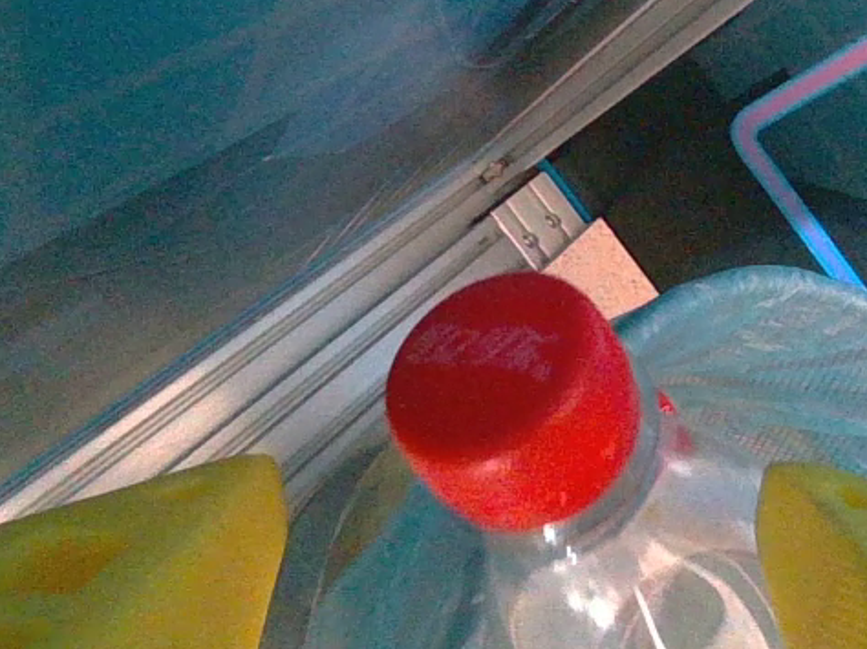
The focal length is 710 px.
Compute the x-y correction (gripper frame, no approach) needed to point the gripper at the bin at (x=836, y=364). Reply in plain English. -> Shift 11.5 centimeters to the right and 8.5 centimeters down.
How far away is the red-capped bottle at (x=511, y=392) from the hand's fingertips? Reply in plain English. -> 2.1 centimeters.
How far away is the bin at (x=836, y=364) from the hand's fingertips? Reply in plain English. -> 20.1 centimeters.
